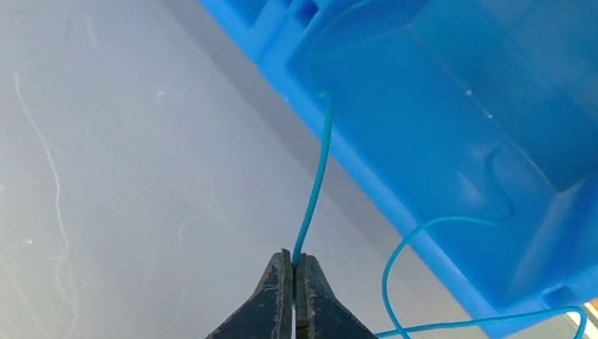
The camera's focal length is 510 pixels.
Q: Please tell me the depth of pixel (x=241, y=171) as seen from the camera. Tell me briefly.
A: Depth: 0.284 m.
Q: how far away is pixel (x=336, y=209) from the camera in this shot
Tell me briefly.
A: Estimated at 0.304 m.
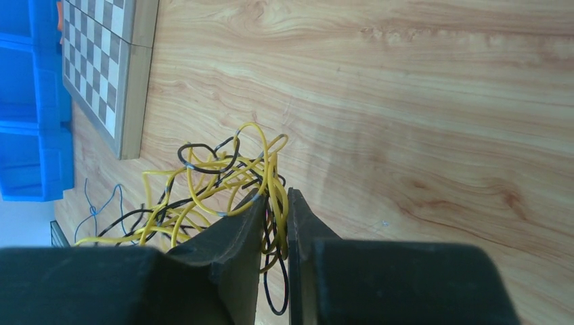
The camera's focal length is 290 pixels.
Q: Please tell me the depth of pixel (x=112, y=131) as seen from the camera. Tell me briefly.
A: Depth: 0.362 m.
Q: how far away is pixel (x=170, y=305) from the camera in this shot
Tell me briefly.
A: Estimated at 0.043 m.
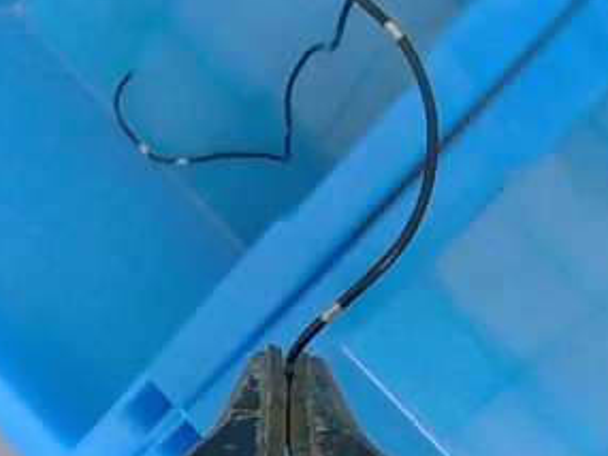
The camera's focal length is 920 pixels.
Q: Please tell me the depth of pixel (x=530, y=265) as seen from the camera. Tell me briefly.
A: Depth: 0.258 m.
Q: how far away is pixel (x=58, y=442) from the camera in this shot
Tell me briefly.
A: Estimated at 0.196 m.
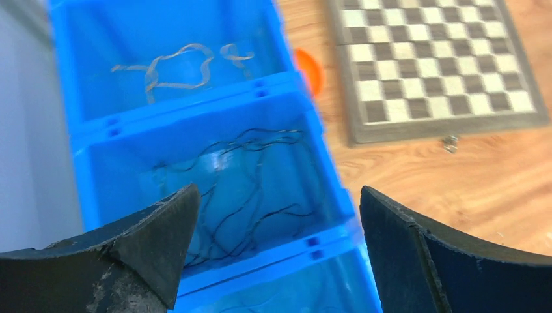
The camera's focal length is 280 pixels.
Q: Please tell me the depth of pixel (x=358, y=77) as seen from the camera. Tell me briefly.
A: Depth: 0.381 m.
Q: how far away is pixel (x=319, y=227) from the camera in this shot
Tell me briefly.
A: Estimated at 0.319 m.
